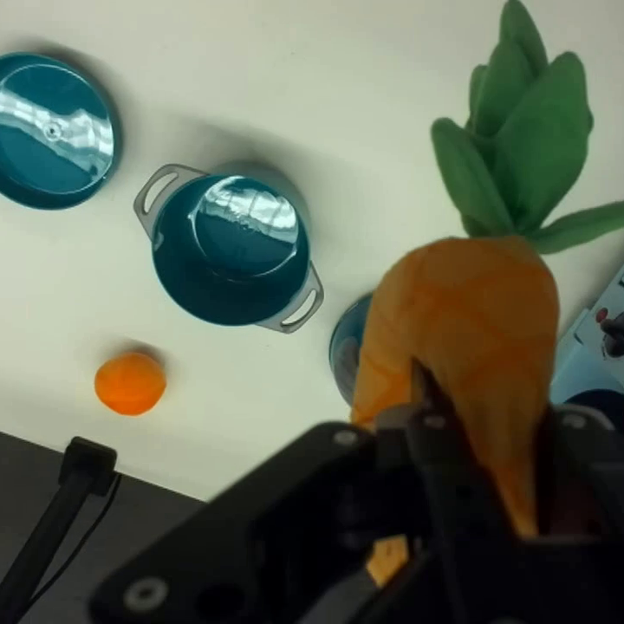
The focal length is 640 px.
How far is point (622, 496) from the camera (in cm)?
9.7
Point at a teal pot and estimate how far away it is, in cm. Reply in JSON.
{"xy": [228, 252], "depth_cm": 52.9}
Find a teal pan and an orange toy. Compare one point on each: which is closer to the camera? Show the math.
Teal pan: pixel (40, 130), depth ~ 48.6 cm
Orange toy: pixel (130, 383), depth ~ 54.4 cm
Compare the depths: 48.6 < 54.4
Closer: teal pan
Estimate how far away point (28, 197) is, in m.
0.49
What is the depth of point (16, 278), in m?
0.54
